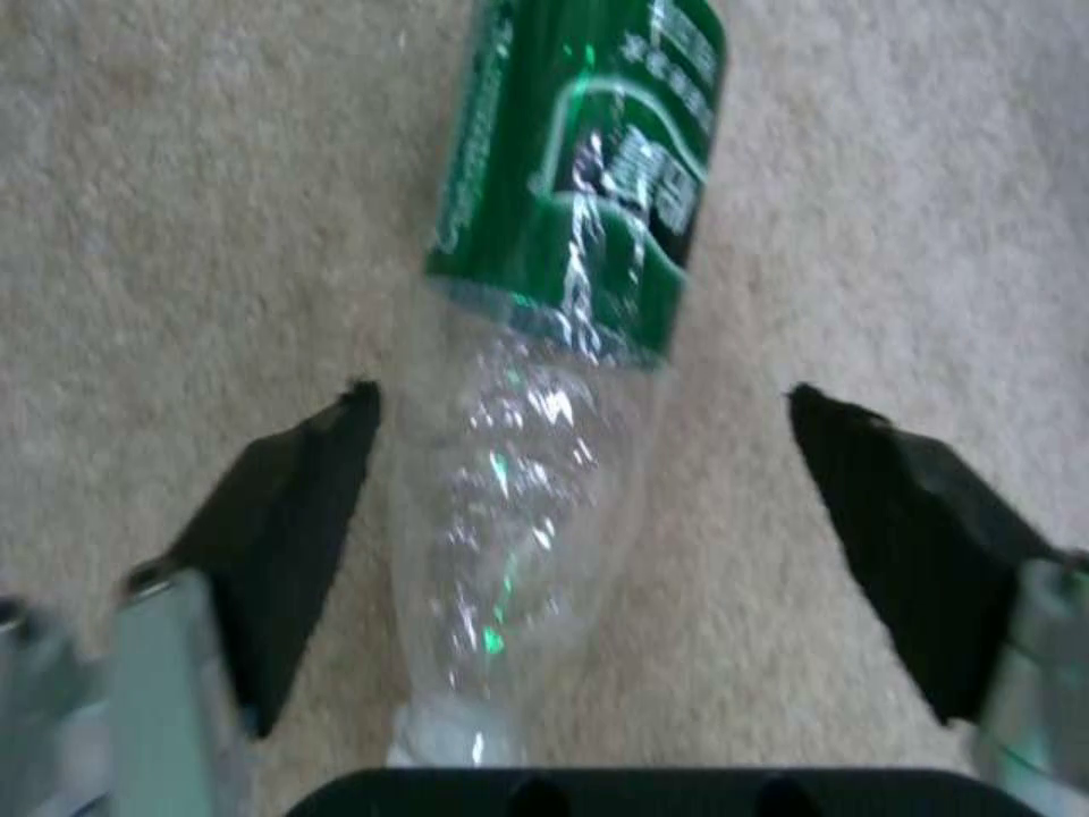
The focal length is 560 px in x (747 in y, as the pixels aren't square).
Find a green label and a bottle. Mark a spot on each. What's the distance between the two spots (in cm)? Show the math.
Green label: pixel (576, 179), depth ≈ 10.1 cm
Bottle: pixel (539, 321), depth ≈ 10.5 cm
Offset across the image ≈ 2.0 cm
Depth offset = 10.5 − 10.1 = 0.4 cm
Total distance = √(offset across the image² + depth offset²) = √(2.0² + 0.4²) = 2.0 cm
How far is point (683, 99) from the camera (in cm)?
10.7
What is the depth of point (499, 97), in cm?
10.3
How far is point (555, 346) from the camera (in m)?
0.110
